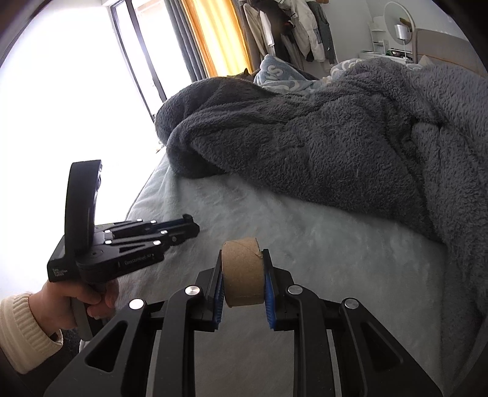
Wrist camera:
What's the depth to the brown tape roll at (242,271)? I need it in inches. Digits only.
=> 3.8
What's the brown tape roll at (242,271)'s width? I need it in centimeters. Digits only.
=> 2.2
